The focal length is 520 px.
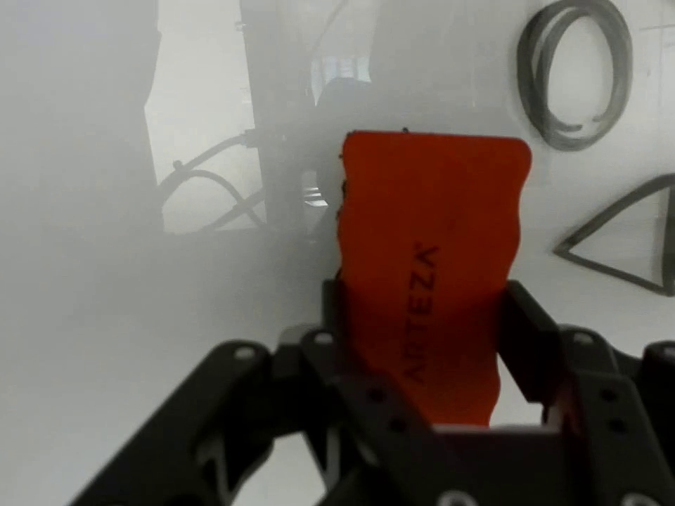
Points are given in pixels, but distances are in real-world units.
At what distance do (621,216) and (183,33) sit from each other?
0.176 meters

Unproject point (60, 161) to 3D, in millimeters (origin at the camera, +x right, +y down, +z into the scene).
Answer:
(-106, -35, 195)

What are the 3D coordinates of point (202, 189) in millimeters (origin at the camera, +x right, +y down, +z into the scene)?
(-52, -25, 197)

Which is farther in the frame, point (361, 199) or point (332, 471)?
point (361, 199)

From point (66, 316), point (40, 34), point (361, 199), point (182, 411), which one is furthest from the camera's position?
point (66, 316)

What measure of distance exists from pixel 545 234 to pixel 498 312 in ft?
0.193

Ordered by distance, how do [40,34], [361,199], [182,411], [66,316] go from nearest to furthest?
[182,411], [361,199], [40,34], [66,316]

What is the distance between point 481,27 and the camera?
0.601 feet

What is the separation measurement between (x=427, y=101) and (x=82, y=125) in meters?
0.129

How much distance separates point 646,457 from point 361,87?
14.7 centimetres

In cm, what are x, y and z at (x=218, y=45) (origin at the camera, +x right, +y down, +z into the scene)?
(-4.3, -7.4, 18.4)

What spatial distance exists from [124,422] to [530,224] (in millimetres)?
189

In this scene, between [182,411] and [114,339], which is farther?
[114,339]

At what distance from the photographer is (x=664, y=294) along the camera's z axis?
0.679 ft

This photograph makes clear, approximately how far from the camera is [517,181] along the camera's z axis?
5.88 inches

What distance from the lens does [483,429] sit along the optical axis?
98mm

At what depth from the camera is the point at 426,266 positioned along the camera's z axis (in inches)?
6.13

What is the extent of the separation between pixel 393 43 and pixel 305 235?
77mm

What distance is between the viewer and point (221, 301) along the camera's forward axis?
0.209 m

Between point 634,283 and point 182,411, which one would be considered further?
point 634,283

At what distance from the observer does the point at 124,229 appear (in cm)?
20.1

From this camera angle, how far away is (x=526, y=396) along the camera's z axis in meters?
0.141

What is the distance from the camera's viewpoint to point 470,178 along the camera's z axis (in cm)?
14.9
